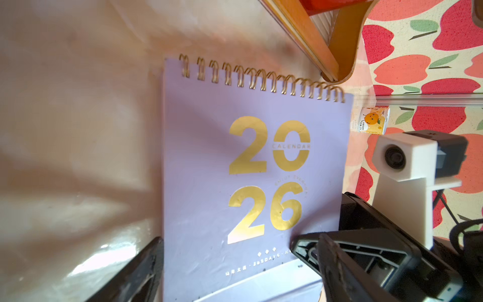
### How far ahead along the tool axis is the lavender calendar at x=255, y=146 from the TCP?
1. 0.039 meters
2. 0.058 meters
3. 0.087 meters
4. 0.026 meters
1

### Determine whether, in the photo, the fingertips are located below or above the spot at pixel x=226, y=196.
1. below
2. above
1

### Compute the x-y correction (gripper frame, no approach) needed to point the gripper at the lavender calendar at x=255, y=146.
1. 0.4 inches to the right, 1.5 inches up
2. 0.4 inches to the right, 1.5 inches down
1

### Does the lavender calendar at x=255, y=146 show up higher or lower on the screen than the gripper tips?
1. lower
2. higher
2

